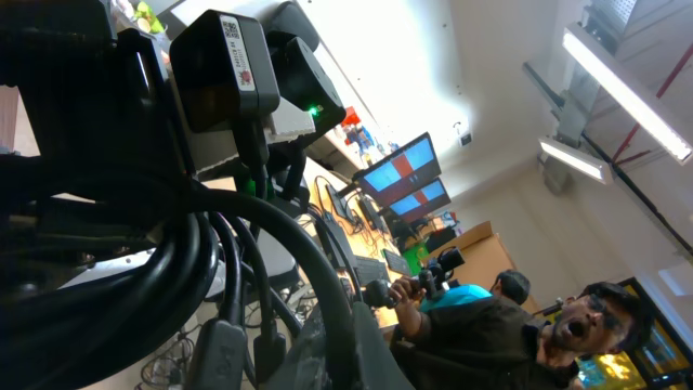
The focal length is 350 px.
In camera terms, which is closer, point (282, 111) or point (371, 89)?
point (282, 111)

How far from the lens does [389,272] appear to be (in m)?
1.793

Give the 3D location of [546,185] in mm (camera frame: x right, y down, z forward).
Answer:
(2919, -146, 5126)

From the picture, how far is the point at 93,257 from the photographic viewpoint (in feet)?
0.545

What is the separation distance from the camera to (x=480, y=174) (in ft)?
17.482

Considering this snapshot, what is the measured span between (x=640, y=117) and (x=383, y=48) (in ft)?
6.289

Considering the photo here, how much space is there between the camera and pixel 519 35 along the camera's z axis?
10.634 ft

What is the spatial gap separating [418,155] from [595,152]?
3464 millimetres

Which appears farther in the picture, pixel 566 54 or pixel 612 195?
pixel 612 195

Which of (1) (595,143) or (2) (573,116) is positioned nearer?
(2) (573,116)

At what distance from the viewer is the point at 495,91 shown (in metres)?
3.854

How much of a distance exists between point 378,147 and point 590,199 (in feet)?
9.923

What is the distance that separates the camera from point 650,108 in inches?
87.74

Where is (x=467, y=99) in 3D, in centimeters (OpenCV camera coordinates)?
(131.1, -105.6, 383.2)

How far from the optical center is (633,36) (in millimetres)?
2401

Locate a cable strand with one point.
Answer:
(324, 293)

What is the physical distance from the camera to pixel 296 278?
52.4cm

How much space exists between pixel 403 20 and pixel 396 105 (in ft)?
3.162
